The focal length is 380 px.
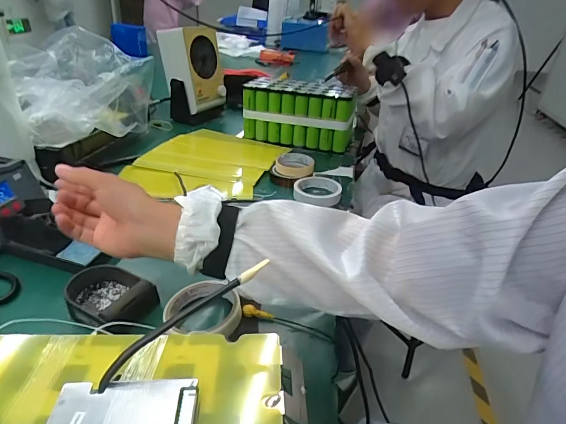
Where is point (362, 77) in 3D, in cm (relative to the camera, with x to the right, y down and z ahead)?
(23.5, -39.7, 111.9)

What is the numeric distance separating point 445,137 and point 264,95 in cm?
43.9

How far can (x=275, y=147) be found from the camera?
933 millimetres

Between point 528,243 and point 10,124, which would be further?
point 10,124

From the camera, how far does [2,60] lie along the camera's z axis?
0.588 meters

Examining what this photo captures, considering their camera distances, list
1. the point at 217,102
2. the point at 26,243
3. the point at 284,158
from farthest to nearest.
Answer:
1. the point at 217,102
2. the point at 284,158
3. the point at 26,243

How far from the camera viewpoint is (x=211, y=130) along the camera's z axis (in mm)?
1027

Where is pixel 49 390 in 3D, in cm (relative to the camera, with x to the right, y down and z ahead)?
(-14.6, 11.1, 23.8)

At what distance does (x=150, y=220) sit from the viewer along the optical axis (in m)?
0.373

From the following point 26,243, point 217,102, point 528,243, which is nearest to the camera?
point 528,243

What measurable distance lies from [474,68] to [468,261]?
0.641 m

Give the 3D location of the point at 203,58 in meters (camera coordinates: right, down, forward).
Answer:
(-0.221, -0.429, 1.062)

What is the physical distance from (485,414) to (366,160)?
0.823 meters

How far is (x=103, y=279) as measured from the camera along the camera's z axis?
50.3cm

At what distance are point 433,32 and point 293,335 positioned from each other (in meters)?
0.847

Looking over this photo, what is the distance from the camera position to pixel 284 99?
0.913 meters

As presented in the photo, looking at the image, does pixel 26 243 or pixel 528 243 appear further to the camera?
pixel 26 243

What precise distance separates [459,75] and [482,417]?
3.144 ft

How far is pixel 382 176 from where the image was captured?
107.1 cm

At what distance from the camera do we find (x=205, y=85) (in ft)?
3.575

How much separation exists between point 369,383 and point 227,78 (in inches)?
44.79

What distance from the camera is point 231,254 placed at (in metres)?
0.357

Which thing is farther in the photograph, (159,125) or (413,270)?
(159,125)
